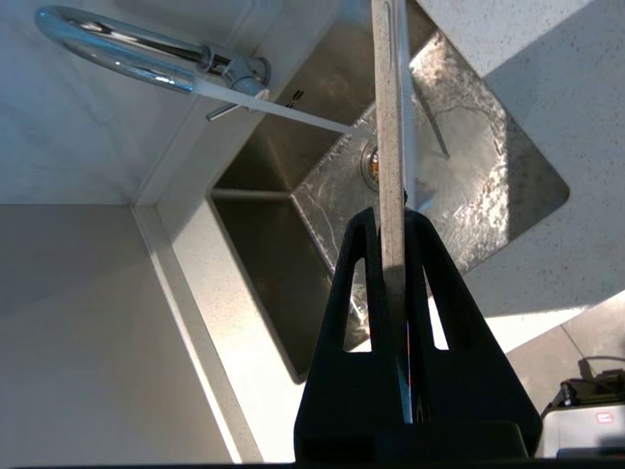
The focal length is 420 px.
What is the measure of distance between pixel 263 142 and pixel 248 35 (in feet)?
0.629

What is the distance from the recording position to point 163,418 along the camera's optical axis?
79.5 cm

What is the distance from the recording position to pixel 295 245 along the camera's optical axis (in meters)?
0.961

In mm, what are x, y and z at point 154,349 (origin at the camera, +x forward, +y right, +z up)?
(862, -312, -229)

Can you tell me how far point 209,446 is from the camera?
812mm

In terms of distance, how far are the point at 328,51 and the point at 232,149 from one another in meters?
0.274

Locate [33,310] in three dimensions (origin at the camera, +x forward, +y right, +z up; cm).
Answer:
(78.3, -49.1, -13.5)

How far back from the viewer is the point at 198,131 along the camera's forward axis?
2.721ft

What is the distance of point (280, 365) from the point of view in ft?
2.500

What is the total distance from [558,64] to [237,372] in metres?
0.749

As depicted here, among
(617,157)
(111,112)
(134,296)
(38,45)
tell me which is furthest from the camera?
(134,296)

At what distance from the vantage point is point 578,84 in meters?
0.400

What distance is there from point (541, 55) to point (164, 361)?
818mm

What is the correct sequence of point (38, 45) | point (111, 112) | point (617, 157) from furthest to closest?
point (111, 112) → point (38, 45) → point (617, 157)

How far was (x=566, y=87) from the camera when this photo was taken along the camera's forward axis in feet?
1.337

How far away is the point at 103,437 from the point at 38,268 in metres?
0.336

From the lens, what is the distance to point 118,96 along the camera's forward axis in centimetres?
69.8

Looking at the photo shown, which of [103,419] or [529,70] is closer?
[529,70]

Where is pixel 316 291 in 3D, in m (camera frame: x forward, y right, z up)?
(0.907, 0.009, -0.123)

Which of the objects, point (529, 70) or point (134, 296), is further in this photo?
point (134, 296)

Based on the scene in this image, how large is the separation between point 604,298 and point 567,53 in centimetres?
25.0

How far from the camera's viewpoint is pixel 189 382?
859 millimetres
